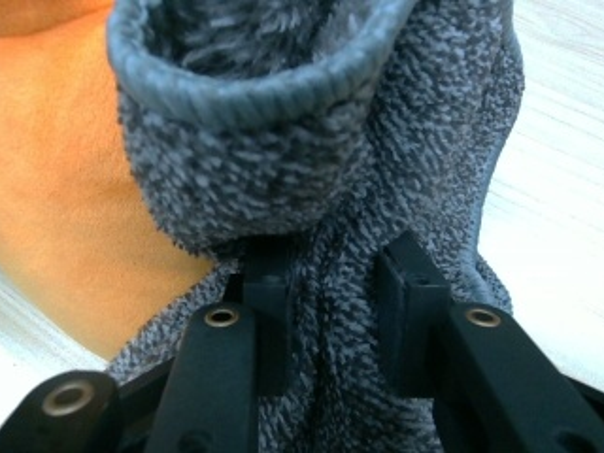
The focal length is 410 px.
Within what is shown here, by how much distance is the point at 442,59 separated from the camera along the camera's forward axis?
0.287 feet

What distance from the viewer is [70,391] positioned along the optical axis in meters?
0.057

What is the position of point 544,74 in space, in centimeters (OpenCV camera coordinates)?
(13.5, -8.5, 23.1)

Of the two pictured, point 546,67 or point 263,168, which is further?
point 546,67

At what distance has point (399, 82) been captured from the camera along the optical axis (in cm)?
8.8

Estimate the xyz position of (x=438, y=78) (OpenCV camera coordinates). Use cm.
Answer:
(2.9, -3.2, 8.8)

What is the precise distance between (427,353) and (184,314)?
5.0 centimetres

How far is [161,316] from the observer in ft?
0.287

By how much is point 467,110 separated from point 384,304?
4.8 cm

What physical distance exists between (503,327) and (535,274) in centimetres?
14.0

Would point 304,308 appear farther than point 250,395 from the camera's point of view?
Yes

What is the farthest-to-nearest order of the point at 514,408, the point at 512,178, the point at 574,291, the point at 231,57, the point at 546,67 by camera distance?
the point at 546,67, the point at 512,178, the point at 574,291, the point at 231,57, the point at 514,408

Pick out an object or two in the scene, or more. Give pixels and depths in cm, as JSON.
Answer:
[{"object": "grey knitted sock", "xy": [346, 189], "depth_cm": 8.7}]

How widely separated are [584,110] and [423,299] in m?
0.212

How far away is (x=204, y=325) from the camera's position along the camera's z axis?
66 mm

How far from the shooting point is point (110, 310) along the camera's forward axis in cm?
10.6

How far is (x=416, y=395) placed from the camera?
7.7 centimetres

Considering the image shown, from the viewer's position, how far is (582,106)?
0.732 ft
